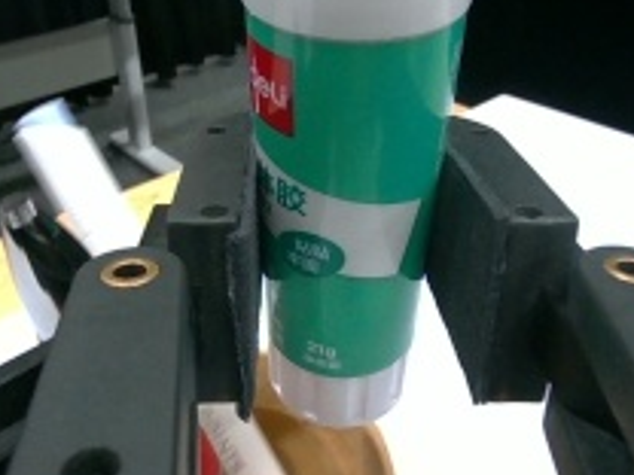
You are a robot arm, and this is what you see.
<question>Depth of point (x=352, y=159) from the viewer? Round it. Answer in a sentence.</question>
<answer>The range from the camera to point (x=352, y=159) is 7 cm.</answer>
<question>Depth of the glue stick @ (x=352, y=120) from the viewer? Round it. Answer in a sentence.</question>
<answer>The range from the camera to the glue stick @ (x=352, y=120) is 7 cm.</answer>
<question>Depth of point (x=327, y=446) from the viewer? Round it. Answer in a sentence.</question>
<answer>The range from the camera to point (x=327, y=446) is 15 cm.</answer>
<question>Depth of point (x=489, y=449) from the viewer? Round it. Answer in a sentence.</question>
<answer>The range from the camera to point (x=489, y=449) is 23 cm.</answer>
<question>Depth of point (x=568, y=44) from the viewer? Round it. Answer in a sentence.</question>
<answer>The range from the camera to point (x=568, y=44) is 94 cm.</answer>
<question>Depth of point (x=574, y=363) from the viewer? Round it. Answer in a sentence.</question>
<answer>The range from the camera to point (x=574, y=363) is 6 cm.</answer>
